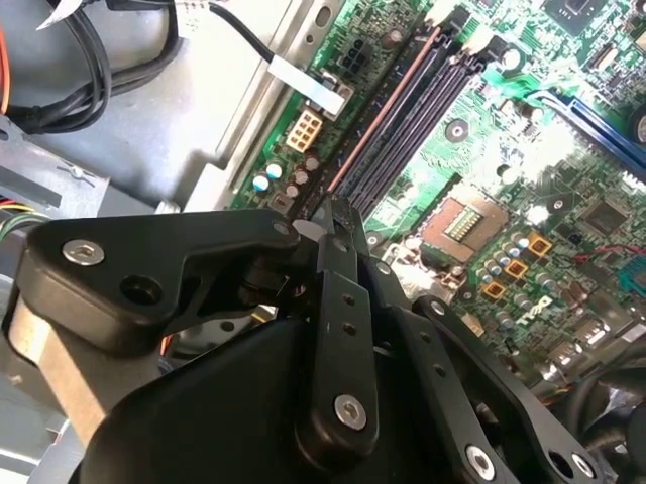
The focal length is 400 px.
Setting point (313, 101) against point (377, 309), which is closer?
point (377, 309)

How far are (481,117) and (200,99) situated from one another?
14.7cm

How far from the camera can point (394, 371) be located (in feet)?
0.29

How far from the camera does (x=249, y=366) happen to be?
0.07 meters

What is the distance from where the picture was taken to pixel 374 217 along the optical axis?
0.23 m

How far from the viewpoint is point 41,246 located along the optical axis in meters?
0.07

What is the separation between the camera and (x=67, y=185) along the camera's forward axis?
0.568 ft

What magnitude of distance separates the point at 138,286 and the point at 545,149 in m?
0.21

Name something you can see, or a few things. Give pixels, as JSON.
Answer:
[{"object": "ram", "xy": [385, 113]}]

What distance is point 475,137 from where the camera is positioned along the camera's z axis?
0.674 feet

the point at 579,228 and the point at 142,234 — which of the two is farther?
the point at 579,228

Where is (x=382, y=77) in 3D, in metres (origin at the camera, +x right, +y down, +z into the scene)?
(0.029, -0.078, 0.188)

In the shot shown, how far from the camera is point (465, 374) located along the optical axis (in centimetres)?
10.1

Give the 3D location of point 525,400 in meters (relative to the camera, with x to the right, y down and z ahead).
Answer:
(0.047, 0.037, 0.091)

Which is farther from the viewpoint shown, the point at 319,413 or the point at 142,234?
the point at 142,234

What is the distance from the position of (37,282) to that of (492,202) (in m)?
0.21

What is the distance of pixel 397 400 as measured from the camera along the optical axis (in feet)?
0.26

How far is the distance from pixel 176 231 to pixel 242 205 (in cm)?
13.9
